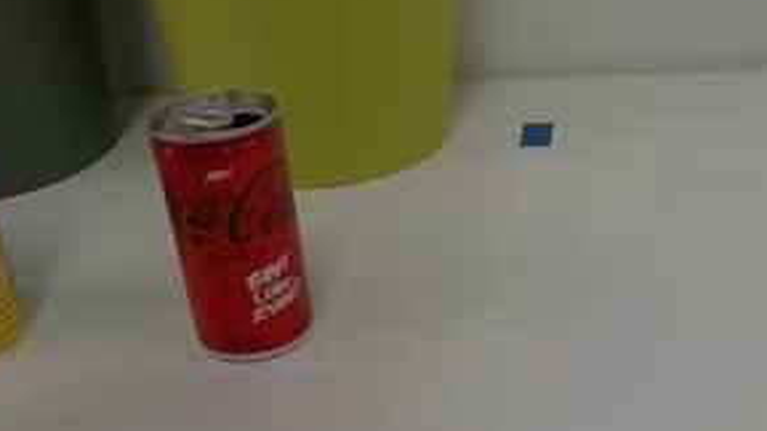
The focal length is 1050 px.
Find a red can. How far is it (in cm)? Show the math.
Pixel: (227, 176)
Opposite edges: (210, 93), (254, 358)
Span in the image = √((254 − 210)² + (358 − 93)²) = 269 px
Actual span ≈ 11.2 cm
Depth = focal length × actual span ÷ span in the image = 1050 × 11.2 ÷ 269 = 43.7 cm
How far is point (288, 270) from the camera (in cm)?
43.9
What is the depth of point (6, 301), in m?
0.467
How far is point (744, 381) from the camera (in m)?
0.410
